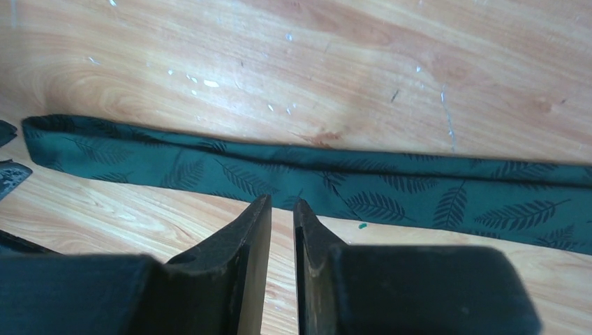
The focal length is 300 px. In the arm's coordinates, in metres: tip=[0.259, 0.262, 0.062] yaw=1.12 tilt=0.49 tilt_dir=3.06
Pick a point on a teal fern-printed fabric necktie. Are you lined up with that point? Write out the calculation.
Teal fern-printed fabric necktie: at (519, 202)
Going straight down, the gripper lands at: (295, 170)
Error right in the picture ≈ 0.126 m
Error up in the picture ≈ -0.011 m
Picture right, in the arm's axes = (cos(yaw), sin(yaw)) = (cos(1.12), sin(1.12)) = (0.436, 0.900)
Picture up, in the arm's axes = (-sin(yaw), cos(yaw)) = (-0.900, 0.436)
Move = error right × picture right + error up × picture up = 0.126 × (0.436, 0.900) + (-0.011) × (-0.900, 0.436) = (0.065, 0.109) m
Goal = tip + move = (0.259, 0.262) + (0.065, 0.109) = (0.324, 0.371) m
Distance to move = √(0.065² + 0.109²) = 0.127 m
Lined up (within 0.02 m)? 0.127 ≥ 0.02, so no
